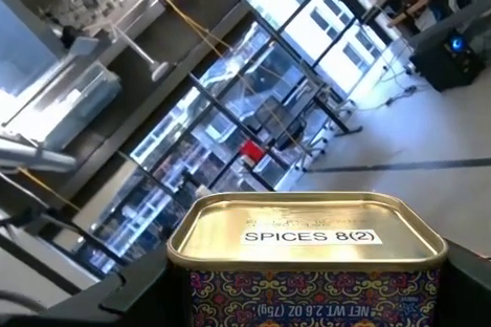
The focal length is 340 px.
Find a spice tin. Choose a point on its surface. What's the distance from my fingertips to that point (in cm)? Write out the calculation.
Where the fingertips would meet: pixel (304, 244), depth ≈ 10.9 cm
Spice tin: pixel (311, 265), depth ≈ 7.6 cm
Forward = object depth - fingertip depth = 7.6 - 10.9 = -3.3 cm
Right of the fingertips ≈ -0.2 cm
Down from the fingertips ≈ -0.1 cm
Total distance = sqrt(forward^2 + right^2 + down^2) = sqrt((-3.3)^2 + (-0.2)^2 + (-0.1)^2) = 3.3 cm
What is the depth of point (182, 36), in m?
4.539
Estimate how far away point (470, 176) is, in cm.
227.0
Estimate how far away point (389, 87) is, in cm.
463.1
